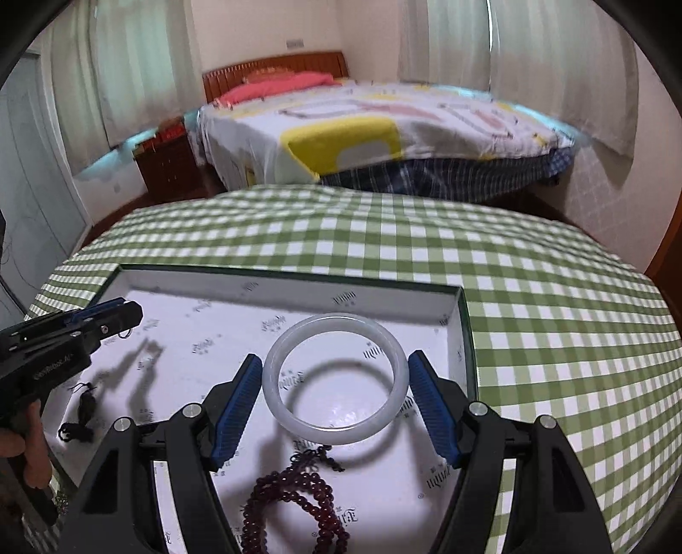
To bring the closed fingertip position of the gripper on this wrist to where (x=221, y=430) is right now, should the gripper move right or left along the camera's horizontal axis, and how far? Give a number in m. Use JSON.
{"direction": "left", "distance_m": 0.035}

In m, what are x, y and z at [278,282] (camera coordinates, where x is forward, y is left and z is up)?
(0.184, 0.040, 0.007)

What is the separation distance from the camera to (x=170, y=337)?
0.187 meters

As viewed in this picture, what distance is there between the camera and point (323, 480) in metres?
0.112

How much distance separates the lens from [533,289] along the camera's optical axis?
0.187 meters

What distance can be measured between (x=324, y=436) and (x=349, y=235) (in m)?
0.184

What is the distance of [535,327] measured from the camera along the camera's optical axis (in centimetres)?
16.2

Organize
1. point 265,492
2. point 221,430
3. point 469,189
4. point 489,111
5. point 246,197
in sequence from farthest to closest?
point 489,111, point 469,189, point 246,197, point 265,492, point 221,430

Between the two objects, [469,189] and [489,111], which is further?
[489,111]

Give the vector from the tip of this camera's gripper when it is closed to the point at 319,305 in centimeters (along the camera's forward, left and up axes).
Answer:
(6.1, 1.1, 2.7)

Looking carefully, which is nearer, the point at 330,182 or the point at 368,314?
the point at 368,314

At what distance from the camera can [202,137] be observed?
4.967 ft

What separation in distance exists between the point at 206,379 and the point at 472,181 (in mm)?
716

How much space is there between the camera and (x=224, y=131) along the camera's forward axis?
71.0 centimetres

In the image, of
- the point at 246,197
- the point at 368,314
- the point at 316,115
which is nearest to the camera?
the point at 368,314

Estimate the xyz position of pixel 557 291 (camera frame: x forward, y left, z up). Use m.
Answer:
(0.182, -0.215, 0.001)

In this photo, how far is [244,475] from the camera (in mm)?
117

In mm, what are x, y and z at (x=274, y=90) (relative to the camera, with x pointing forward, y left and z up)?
(1419, 420, 1442)

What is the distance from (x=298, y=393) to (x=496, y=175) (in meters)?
0.801

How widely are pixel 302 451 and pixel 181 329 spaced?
0.464 feet

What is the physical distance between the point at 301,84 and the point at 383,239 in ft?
6.462

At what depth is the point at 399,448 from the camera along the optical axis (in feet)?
0.402

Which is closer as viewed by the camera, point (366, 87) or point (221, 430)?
point (221, 430)

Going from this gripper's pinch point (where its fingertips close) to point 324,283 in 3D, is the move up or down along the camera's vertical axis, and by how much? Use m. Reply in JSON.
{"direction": "up", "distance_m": 0.042}

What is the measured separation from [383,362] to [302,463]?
0.080 m

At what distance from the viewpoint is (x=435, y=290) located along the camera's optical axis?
0.530ft

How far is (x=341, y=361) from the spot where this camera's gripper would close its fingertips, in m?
0.036
